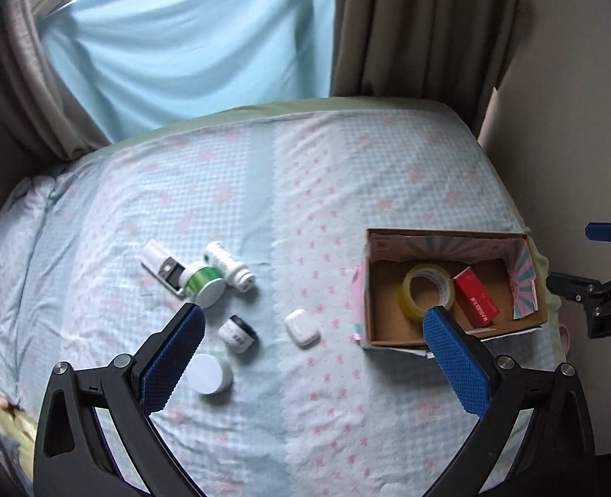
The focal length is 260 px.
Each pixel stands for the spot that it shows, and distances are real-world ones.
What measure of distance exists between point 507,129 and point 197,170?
97.3 cm

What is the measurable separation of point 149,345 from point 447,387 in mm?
439

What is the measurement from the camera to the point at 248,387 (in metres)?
0.38

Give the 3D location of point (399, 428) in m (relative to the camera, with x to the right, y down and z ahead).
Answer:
(0.145, 0.291, 0.322)

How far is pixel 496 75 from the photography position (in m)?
0.52

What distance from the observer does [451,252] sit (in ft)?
1.34

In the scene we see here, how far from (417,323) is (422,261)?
11.5 cm

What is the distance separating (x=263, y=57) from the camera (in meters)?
0.75

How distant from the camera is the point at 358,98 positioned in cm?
70.3

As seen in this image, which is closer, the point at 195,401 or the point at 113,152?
the point at 195,401

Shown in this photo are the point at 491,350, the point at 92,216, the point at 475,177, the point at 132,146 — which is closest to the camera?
the point at 491,350

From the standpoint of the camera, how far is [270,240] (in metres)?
0.51

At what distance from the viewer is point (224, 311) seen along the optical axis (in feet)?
1.47

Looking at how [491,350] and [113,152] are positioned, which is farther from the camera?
[113,152]

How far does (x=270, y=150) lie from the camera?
0.61m

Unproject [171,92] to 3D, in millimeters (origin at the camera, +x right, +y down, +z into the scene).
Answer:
(-555, -623, 814)

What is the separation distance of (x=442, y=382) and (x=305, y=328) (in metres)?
0.25

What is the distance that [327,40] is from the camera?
686 millimetres

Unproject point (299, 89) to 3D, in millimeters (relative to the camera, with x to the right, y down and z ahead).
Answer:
(-29, -629, 892)

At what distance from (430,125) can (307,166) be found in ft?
1.26

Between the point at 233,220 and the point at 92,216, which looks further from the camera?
the point at 92,216

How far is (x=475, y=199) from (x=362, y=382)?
464 millimetres

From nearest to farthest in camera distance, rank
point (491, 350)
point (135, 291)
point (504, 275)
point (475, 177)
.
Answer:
point (491, 350)
point (504, 275)
point (135, 291)
point (475, 177)
